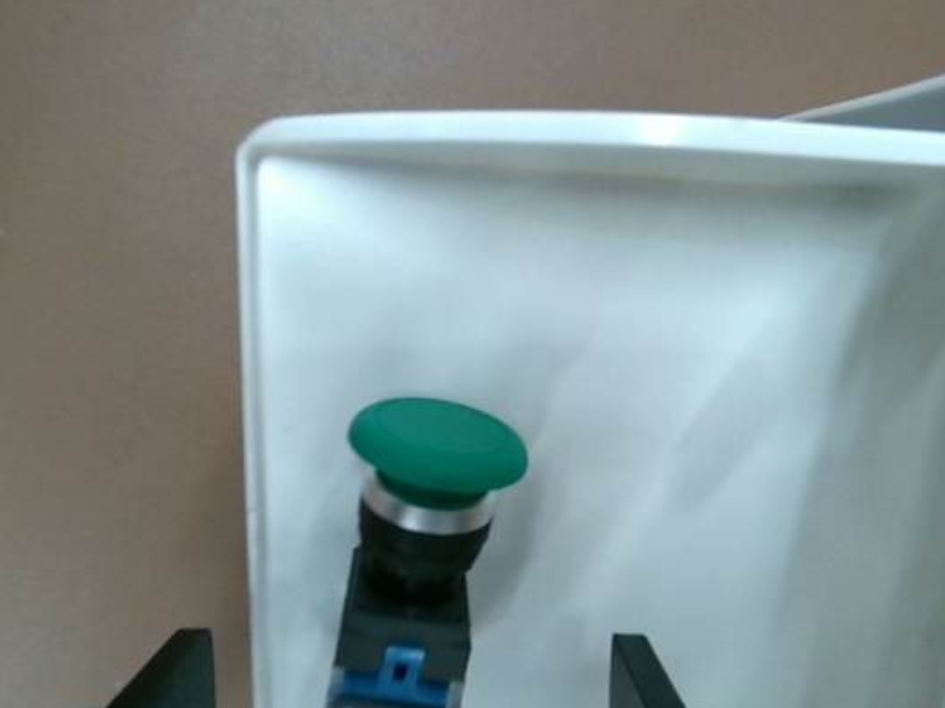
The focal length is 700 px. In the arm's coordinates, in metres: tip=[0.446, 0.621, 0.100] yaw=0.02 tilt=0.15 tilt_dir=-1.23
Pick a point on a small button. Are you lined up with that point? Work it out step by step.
Small button: pixel (421, 579)
Going straight down, the gripper lands at: (418, 652)
Offset right in the image ≈ 0.001 m
Offset up in the image ≈ 0.025 m
Image right, in the arm's axes = (cos(yaw), sin(yaw)) = (cos(0.02), sin(0.02)) = (1.000, 0.020)
Image up, in the arm's axes = (-sin(yaw), cos(yaw)) = (-0.020, 1.000)
Move = offset right * image right + offset up * image up = 0.001 * (1.000, 0.020) + 0.025 * (-0.020, 1.000) = (0.001, 0.025) m
Target = tip + move = (0.446, 0.621) + (0.001, 0.025) = (0.447, 0.646) m
Length of the move = sqrt(0.001^2 + 0.025^2) = 0.025 m
Lined up (within 0.02 m)? 0.025 >= 0.02, so no
